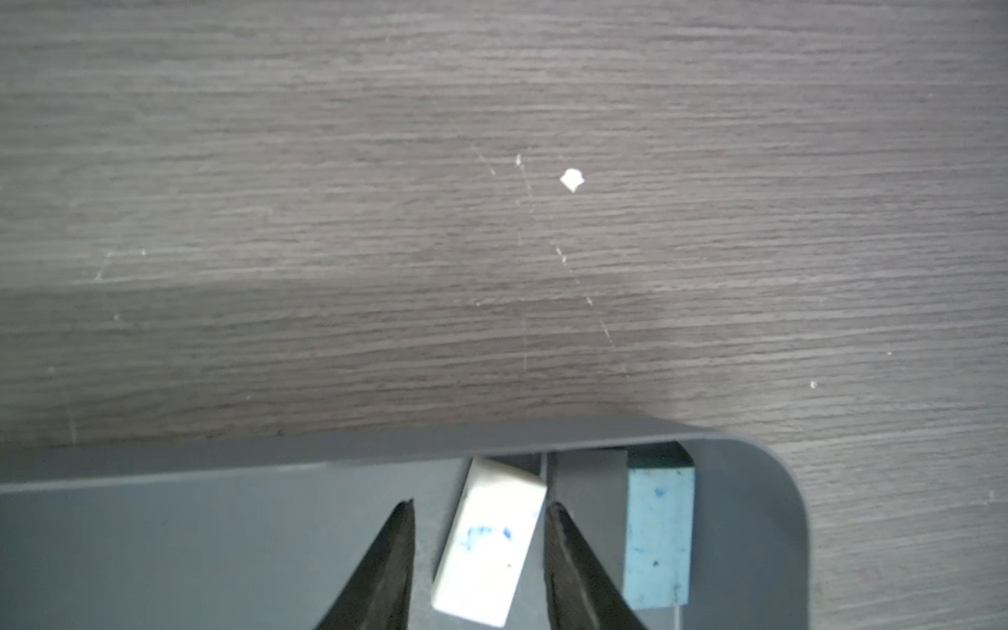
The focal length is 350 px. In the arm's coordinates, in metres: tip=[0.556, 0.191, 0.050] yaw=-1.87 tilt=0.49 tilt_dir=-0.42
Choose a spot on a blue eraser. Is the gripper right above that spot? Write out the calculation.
Blue eraser: at (657, 534)
Where the gripper would land: (487, 474)
Error right in the picture ≈ 0.056 m
Error up in the picture ≈ -0.015 m
Picture right, in the arm's axes = (cos(yaw), sin(yaw)) = (cos(-1.87), sin(-1.87)) = (-0.295, -0.956)
Picture up, in the arm's axes = (-sin(yaw), cos(yaw)) = (0.956, -0.295)
Move = error right × picture right + error up × picture up = 0.056 × (-0.295, -0.956) + (-0.015) × (0.956, -0.295) = (-0.031, -0.049) m
Goal = tip + move = (0.556, 0.191) + (-0.031, -0.049) = (0.525, 0.142) m
Distance to move = √((-0.031)² + (-0.049)²) = 0.058 m
Lined up (within 0.02 m)? 0.058 ≥ 0.02, so no
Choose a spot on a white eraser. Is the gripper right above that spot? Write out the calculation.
White eraser: at (491, 545)
Where the gripper would land: (487, 474)
Error right in the picture ≈ 0.001 m
Error up in the picture ≈ -0.014 m
Picture right, in the arm's axes = (cos(yaw), sin(yaw)) = (cos(-1.87), sin(-1.87)) = (-0.295, -0.956)
Picture up, in the arm's axes = (-sin(yaw), cos(yaw)) = (0.956, -0.295)
Move = error right × picture right + error up × picture up = 0.001 × (-0.295, -0.956) + (-0.014) × (0.956, -0.295) = (-0.014, 0.003) m
Goal = tip + move = (0.556, 0.191) + (-0.014, 0.003) = (0.542, 0.194) m
Distance to move = √((-0.014)² + 0.003²) = 0.014 m
Lined up (within 0.02 m)? 0.014 < 0.02, so yes
